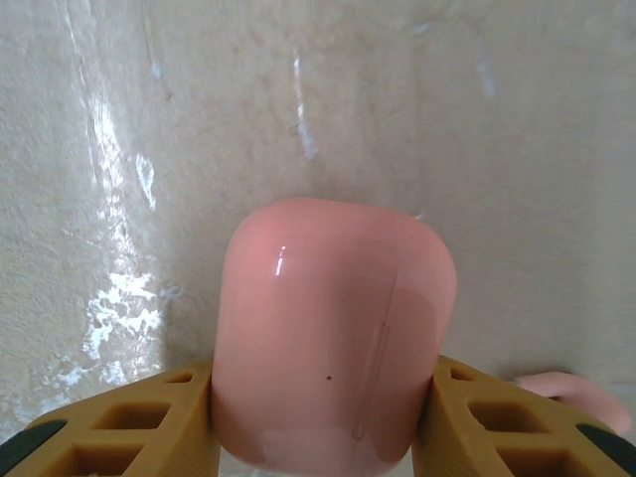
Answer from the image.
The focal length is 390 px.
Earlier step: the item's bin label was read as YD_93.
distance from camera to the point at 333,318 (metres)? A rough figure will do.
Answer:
0.07 meters
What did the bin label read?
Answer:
YD_93
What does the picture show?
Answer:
A gripper with yellow-orange fingers holding a shiny pink rounded object over a scuffed greyish-beige surface.
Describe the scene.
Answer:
A smooth, glossy pink object with rounded corners is held between two yellow-orange gripper fingers. Behind it is a worn, greyish-beige surface with pale scuffs and shiny patches. Part of another pink object is visible near the lower right.
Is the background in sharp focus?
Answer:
No, it's somewhat blurry.
